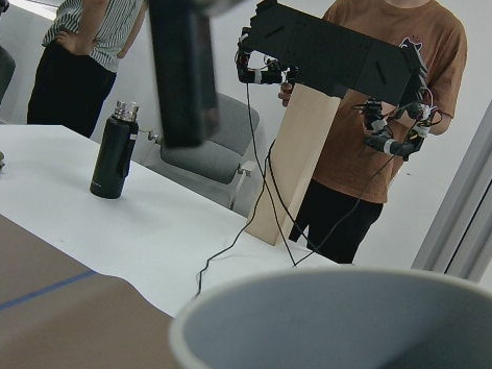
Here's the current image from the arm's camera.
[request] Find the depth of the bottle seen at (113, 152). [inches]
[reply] About 42.6 inches.
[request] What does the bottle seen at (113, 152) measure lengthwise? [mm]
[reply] Around 227 millimeters, longest side.
